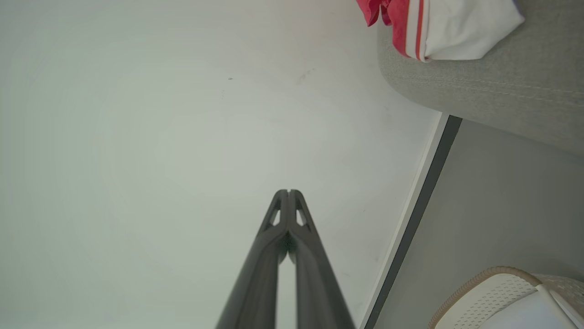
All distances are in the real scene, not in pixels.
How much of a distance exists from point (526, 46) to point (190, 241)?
78.1cm

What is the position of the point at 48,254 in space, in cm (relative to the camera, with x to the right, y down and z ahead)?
(-80.7, 24.1, 69.2)

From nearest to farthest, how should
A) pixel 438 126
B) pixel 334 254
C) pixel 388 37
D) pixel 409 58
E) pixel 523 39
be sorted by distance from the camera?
pixel 523 39 < pixel 409 58 < pixel 388 37 < pixel 438 126 < pixel 334 254

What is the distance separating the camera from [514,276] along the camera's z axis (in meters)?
0.301

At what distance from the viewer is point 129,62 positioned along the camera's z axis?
1.566 feet

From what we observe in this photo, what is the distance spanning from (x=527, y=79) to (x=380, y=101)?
1.364ft

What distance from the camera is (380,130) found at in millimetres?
566

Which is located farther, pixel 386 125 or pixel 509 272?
pixel 386 125

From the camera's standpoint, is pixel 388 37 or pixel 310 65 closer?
pixel 388 37

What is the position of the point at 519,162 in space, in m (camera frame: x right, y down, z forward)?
(0.470, -0.041, 0.430)

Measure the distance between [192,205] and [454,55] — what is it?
2.120ft

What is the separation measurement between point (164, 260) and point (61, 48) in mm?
619

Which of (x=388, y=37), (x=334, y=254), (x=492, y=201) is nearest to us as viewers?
(x=388, y=37)

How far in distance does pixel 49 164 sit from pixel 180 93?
42.9cm

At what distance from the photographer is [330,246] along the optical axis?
0.718 m

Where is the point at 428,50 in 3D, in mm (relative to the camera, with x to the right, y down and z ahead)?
(121, -116, 188)

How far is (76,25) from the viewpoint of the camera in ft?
1.442

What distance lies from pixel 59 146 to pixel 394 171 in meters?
0.895

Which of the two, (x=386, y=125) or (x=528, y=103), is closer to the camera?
(x=528, y=103)

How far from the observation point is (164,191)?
2.018ft

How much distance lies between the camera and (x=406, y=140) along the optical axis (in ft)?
1.907

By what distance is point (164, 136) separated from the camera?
0.551 metres

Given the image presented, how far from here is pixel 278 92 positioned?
517mm
